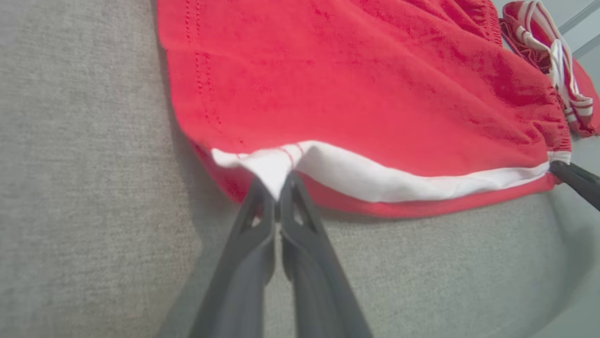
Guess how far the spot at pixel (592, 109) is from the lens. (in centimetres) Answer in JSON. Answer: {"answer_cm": 40}
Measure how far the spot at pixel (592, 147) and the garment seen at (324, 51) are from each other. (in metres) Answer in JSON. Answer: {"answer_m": 0.44}
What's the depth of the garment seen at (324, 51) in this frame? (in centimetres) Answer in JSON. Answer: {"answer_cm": 17}
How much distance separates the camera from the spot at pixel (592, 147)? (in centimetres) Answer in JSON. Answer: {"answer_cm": 43}
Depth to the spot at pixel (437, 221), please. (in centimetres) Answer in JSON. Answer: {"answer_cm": 20}
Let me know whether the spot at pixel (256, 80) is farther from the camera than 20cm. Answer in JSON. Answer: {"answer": false}
